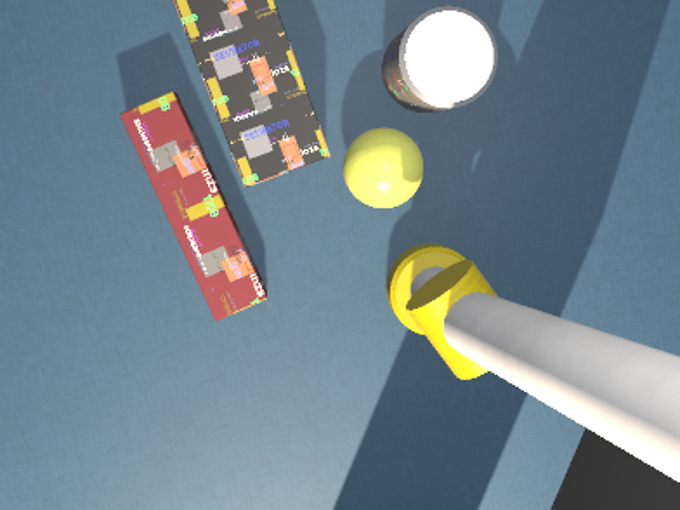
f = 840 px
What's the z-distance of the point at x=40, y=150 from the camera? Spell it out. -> seventy-one centimetres
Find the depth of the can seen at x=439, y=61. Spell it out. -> sixty-one centimetres
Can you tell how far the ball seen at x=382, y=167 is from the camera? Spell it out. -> sixty-six centimetres
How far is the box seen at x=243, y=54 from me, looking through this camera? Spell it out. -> sixty-four centimetres
